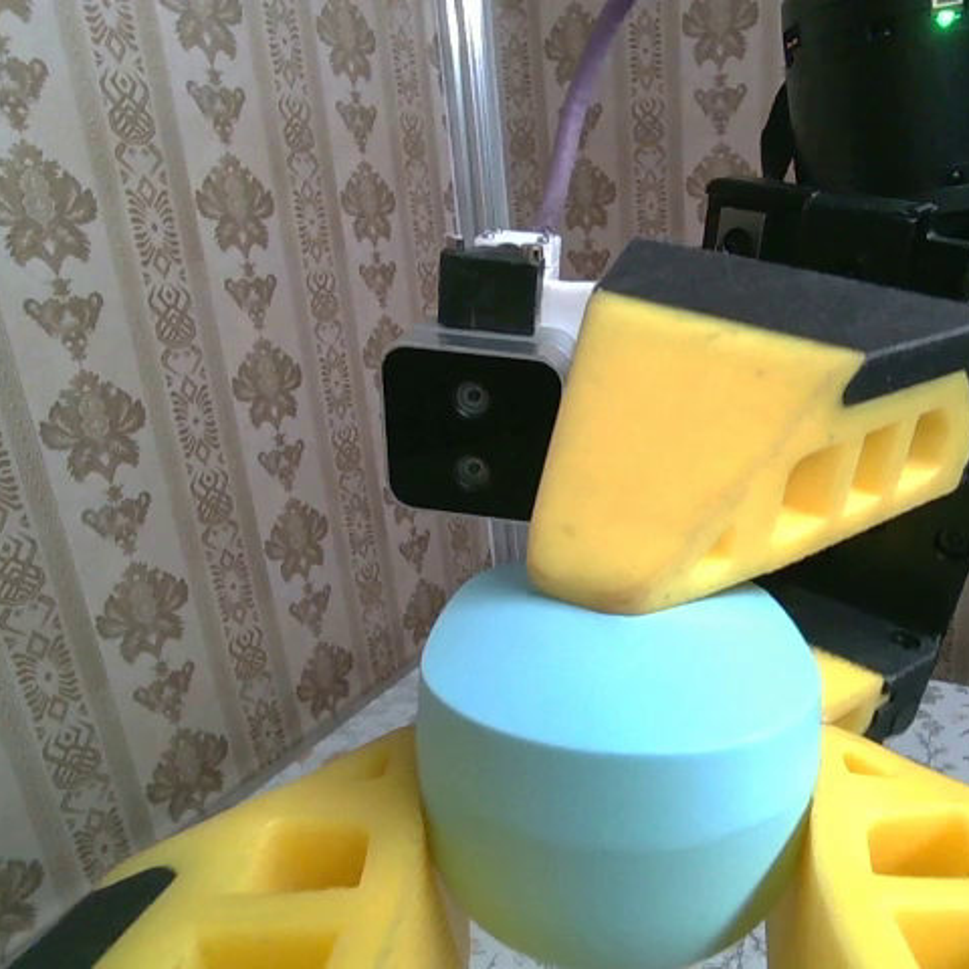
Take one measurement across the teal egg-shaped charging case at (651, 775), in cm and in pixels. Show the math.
True size: about 3.5 cm
Opposite edges: (417, 756), (812, 789)
Size in pixels = sqrt((812 - 417)^2 + (789 - 756)^2) = 396 px
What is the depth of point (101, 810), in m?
0.539
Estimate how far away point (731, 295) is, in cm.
8.9
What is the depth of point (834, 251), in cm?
13.5
